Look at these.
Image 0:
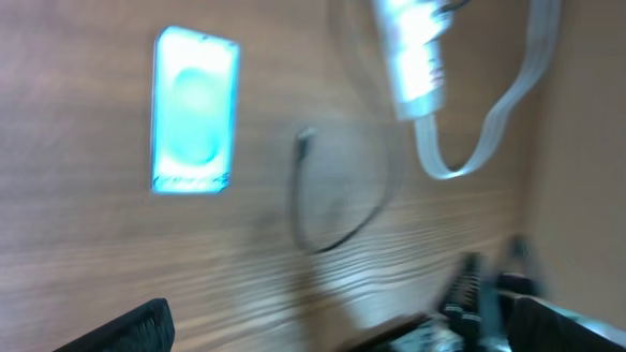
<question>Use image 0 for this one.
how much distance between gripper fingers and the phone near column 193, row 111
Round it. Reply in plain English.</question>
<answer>Straight-line range from the fingertips to the phone near column 193, row 111: 12 inches.</answer>
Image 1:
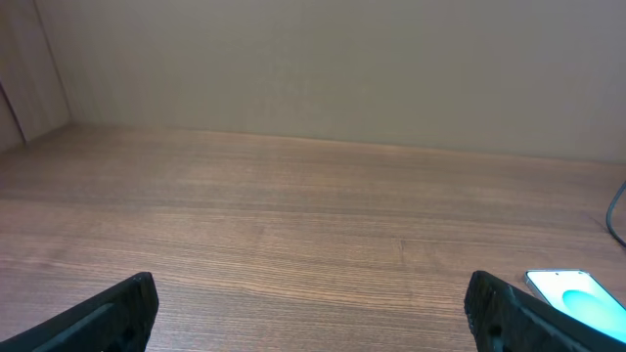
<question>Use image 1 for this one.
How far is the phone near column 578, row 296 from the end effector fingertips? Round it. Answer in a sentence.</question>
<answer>The Euclidean distance from the gripper fingertips to the phone near column 578, row 296 is 14 inches.</answer>
